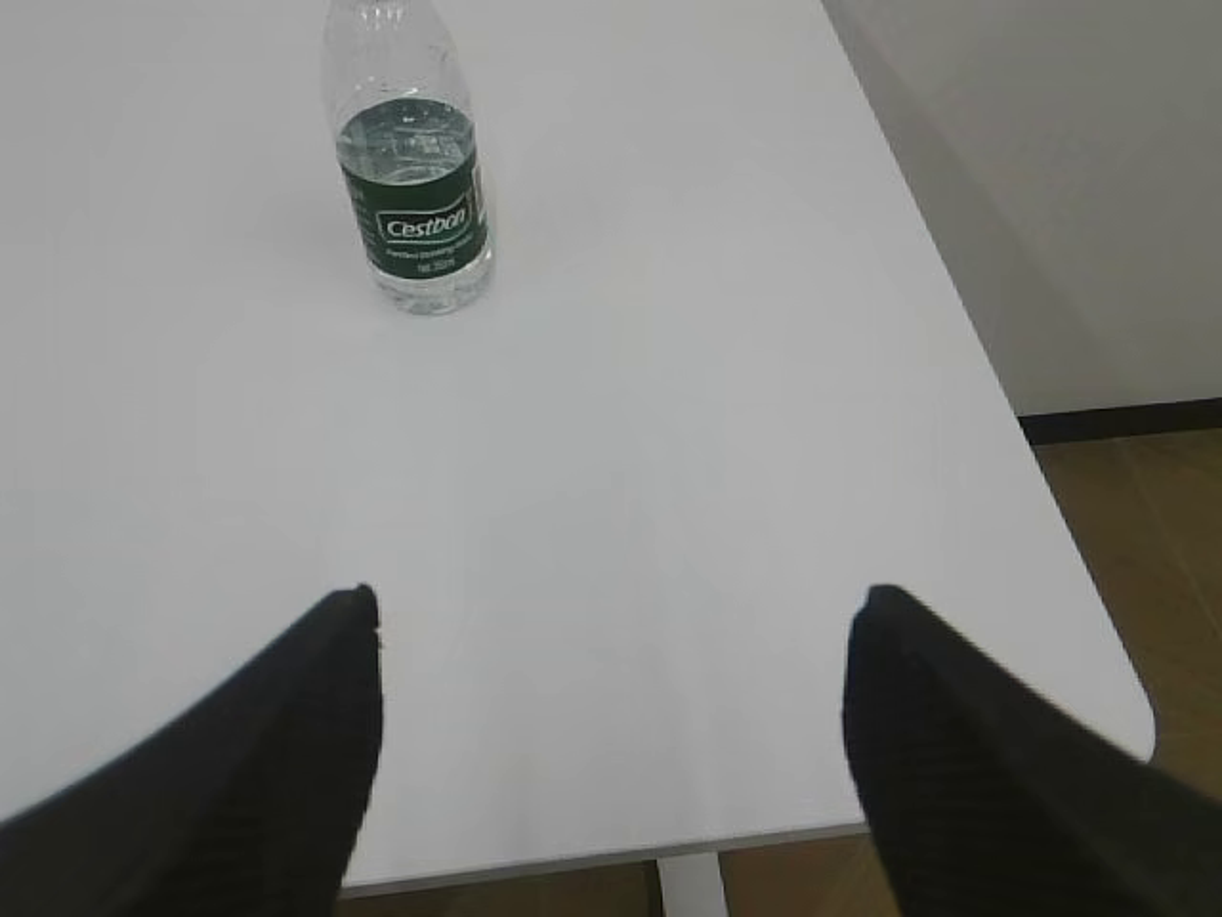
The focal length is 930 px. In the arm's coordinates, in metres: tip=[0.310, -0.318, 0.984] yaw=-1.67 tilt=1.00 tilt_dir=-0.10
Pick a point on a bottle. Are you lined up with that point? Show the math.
Bottle: at (405, 161)
Going straight down, the gripper lands at: (601, 861)
Offset right in the image ≈ -0.075 m
Offset up in the image ≈ 0.246 m
Image right, in the arm's axes = (cos(yaw), sin(yaw)) = (cos(-1.67), sin(-1.67)) = (-0.099, -0.995)
Image up, in the arm's axes = (-sin(yaw), cos(yaw)) = (0.995, -0.099)
Move = offset right × image right + offset up × image up = -0.075 × (-0.099, -0.995) + 0.246 × (0.995, -0.099) = (0.252, 0.050) m
New position = tip + move = (0.310, -0.318) + (0.252, 0.050) = (0.562, -0.268) m
Distance to move = √(0.252² + 0.050²) = 0.257 m
Lined up (within 0.02 m)? 0.257 ≥ 0.02, so no
